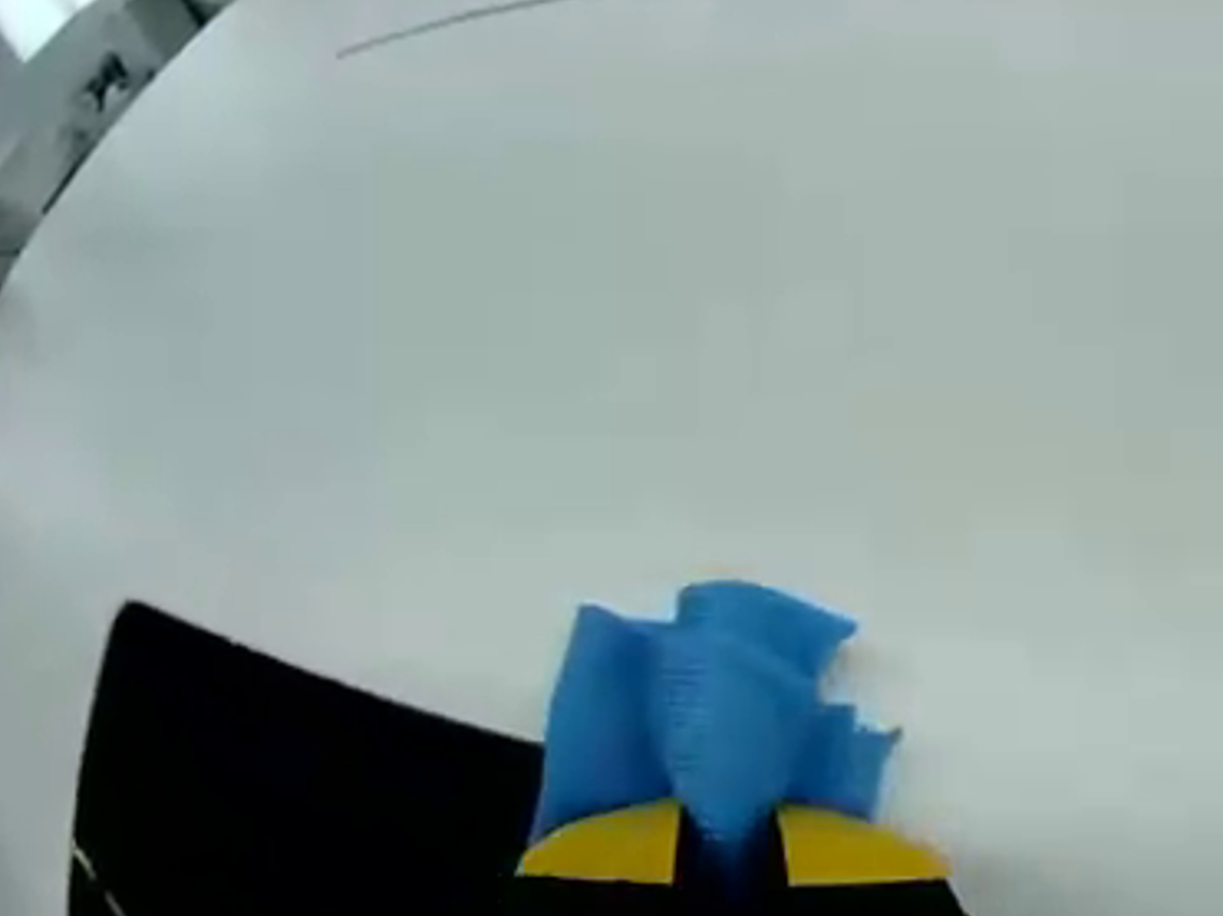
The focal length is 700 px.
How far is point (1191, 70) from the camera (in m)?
0.201
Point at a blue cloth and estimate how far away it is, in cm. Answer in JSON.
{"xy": [697, 710], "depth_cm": 10.9}
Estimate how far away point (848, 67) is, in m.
0.224
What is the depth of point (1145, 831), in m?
0.111
